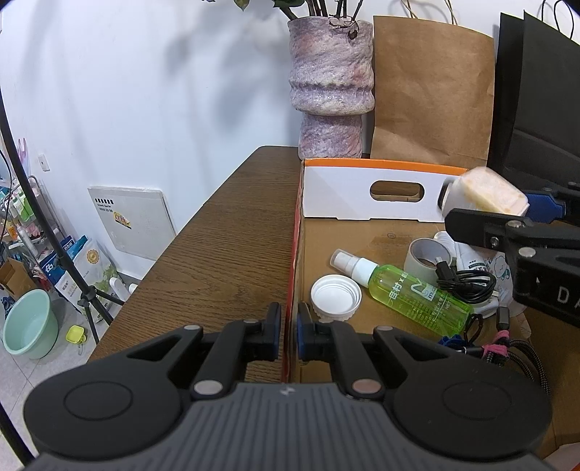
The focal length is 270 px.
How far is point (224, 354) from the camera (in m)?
0.072
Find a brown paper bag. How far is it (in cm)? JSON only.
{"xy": [431, 90], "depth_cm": 33.2}
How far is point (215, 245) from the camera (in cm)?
29.9
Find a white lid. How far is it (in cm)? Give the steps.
Pixel: (335, 297)
Edge pixels: (310, 299), (362, 296)
Size in pixels = sqrt((362 - 310)^2 + (299 - 296)^2) = 52 px
Actual size ≈ 4.2 cm
Distance from the camera = focal length * actual size / size in pixels = 270 * 4.2 / 52 = 21.8 cm
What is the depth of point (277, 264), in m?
0.272
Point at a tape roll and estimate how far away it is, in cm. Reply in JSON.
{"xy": [430, 253], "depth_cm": 23.4}
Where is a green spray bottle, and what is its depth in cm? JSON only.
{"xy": [410, 294], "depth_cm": 19.7}
